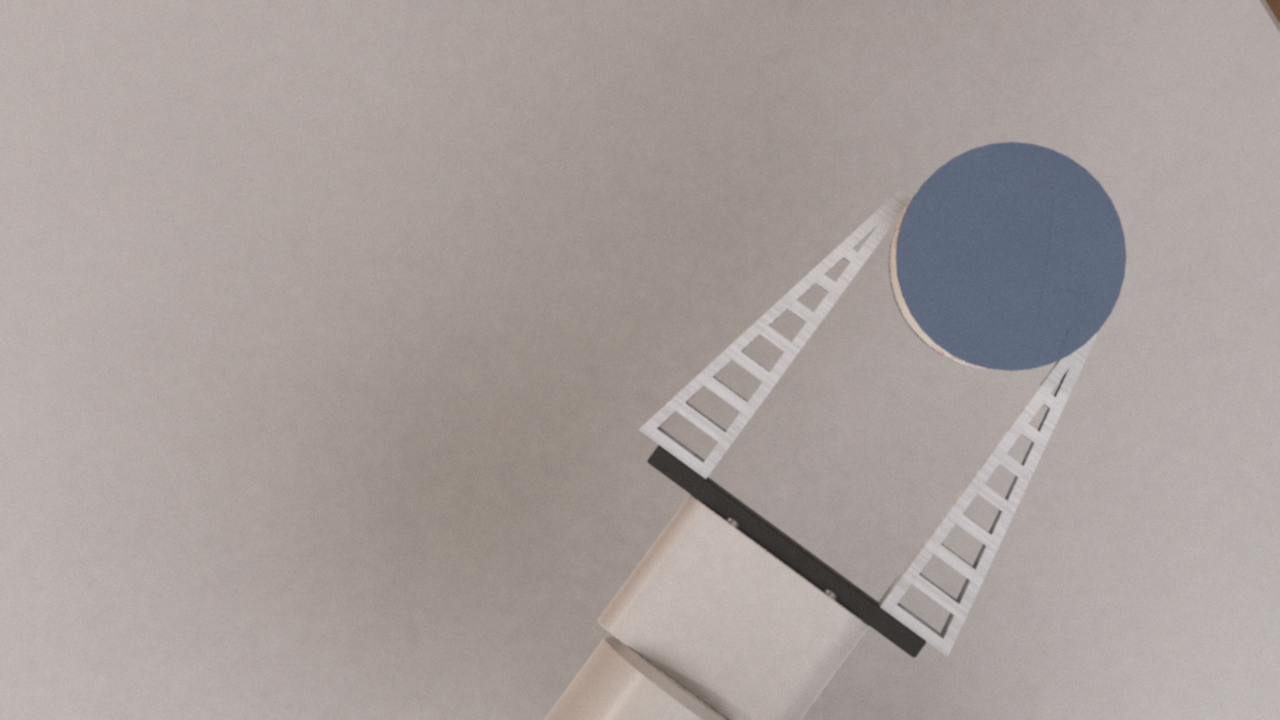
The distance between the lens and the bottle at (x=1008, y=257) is 112 cm.
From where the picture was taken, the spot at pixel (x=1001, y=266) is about 112 cm away.
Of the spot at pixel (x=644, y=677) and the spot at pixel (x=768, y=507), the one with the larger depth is the spot at pixel (x=768, y=507).
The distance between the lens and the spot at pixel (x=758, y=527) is 119 cm.
